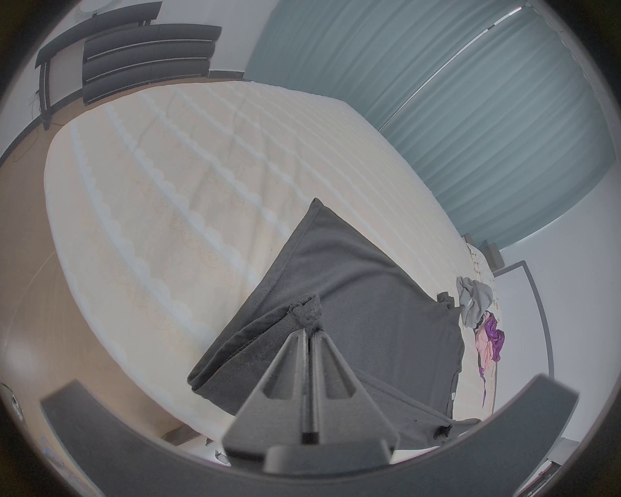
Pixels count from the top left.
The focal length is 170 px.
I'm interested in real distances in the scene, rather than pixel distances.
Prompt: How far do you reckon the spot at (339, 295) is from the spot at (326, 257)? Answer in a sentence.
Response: The spot at (326, 257) lies at a distance from the spot at (339, 295) of about 5.5 centimetres.

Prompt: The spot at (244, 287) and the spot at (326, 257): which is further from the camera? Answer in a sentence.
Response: Of the two, the spot at (244, 287) and the spot at (326, 257), the farther is the spot at (326, 257).

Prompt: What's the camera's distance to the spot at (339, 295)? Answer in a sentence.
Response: Looking through the camera, the spot at (339, 295) is about 21.8 centimetres away.

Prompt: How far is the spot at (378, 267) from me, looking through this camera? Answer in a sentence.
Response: The distance from the camera to the spot at (378, 267) is 27.6 centimetres.

